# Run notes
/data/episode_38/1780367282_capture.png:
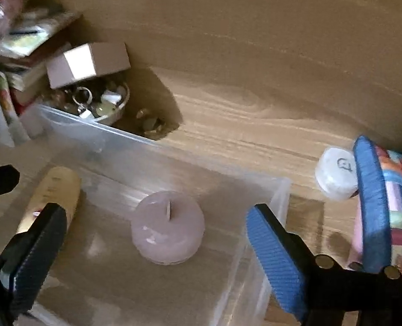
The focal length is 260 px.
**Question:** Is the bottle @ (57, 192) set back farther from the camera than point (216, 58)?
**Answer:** no

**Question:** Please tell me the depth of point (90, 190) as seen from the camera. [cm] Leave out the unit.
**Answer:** 25.8

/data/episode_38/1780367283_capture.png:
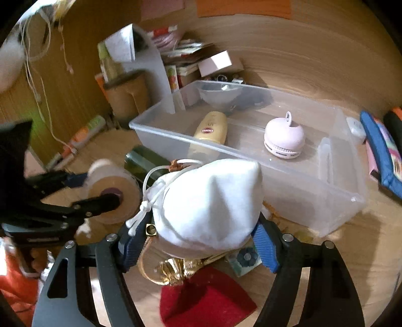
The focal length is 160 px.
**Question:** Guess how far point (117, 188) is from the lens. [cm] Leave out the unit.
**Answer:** 14.0

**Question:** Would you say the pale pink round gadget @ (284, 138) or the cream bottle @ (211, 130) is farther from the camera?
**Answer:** cream bottle

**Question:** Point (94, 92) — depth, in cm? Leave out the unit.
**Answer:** 32.7

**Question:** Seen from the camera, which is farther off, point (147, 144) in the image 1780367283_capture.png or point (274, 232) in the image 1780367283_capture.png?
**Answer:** point (147, 144) in the image 1780367283_capture.png

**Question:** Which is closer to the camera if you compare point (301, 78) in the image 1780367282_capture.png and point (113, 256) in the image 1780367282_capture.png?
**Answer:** point (113, 256) in the image 1780367282_capture.png

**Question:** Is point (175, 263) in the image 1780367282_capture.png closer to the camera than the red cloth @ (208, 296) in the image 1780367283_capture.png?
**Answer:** no

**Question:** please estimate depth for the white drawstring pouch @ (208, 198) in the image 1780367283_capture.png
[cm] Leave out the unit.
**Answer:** 8.1

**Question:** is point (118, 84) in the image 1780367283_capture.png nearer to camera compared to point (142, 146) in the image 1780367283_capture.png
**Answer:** no

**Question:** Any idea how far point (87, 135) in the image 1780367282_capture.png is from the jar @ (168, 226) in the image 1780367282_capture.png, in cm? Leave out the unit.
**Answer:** 12.0

